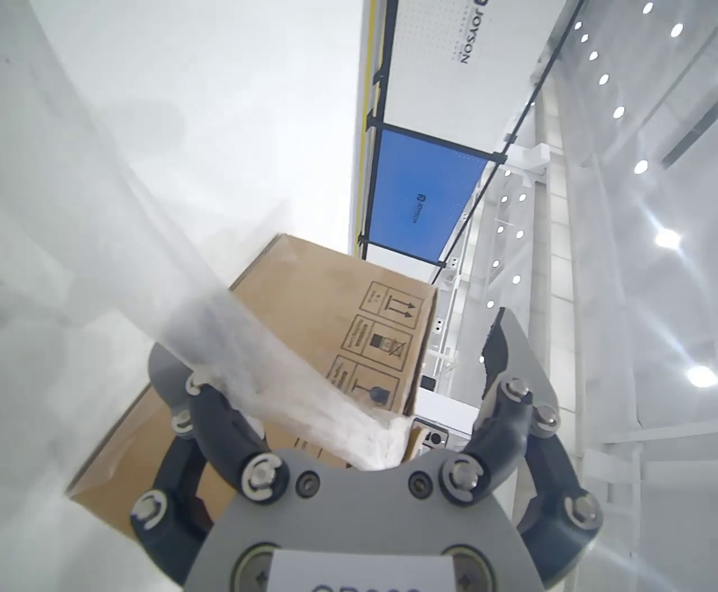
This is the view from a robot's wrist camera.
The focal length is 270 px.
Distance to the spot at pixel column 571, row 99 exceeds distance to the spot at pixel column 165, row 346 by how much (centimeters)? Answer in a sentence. The extra depth of the spot at pixel column 571, row 99 over the spot at pixel column 165, row 346 is 585.3 cm.
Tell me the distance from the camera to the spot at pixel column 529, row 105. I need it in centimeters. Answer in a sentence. The spot at pixel column 529, row 105 appears at a camera distance of 178.9 cm.
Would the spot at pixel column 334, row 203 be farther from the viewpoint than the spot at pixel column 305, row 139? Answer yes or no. yes
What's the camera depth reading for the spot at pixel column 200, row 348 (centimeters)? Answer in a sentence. From the viewpoint of this photo, the spot at pixel column 200, row 348 is 8.1 cm away.
